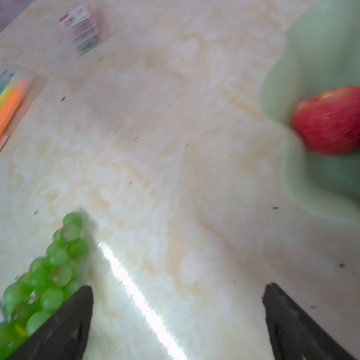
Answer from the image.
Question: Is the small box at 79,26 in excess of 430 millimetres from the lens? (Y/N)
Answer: N

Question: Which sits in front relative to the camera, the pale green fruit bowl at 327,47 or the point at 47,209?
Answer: the pale green fruit bowl at 327,47

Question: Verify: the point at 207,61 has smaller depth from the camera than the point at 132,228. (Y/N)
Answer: N

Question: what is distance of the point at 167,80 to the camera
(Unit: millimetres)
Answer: around 266 millimetres

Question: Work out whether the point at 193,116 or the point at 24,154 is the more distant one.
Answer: the point at 24,154

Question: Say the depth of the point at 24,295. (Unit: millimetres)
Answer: around 176 millimetres

